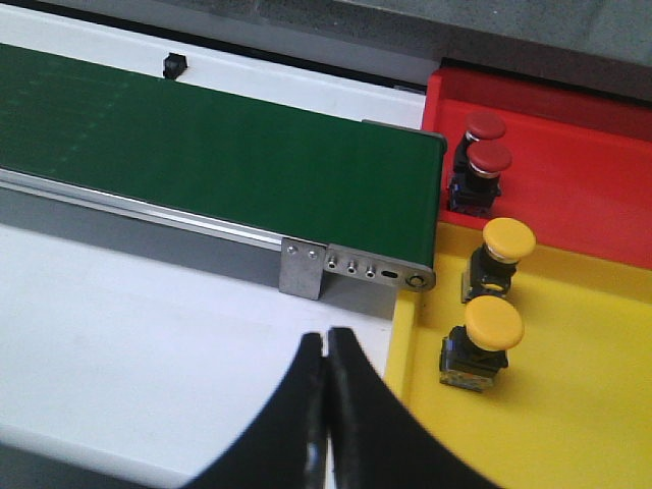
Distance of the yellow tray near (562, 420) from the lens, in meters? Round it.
approx. 0.36 meters

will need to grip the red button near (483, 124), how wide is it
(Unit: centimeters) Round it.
approx. 3 centimeters

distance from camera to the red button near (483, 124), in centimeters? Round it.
approx. 46 centimeters

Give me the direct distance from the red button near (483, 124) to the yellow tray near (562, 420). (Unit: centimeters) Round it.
approx. 25 centimeters

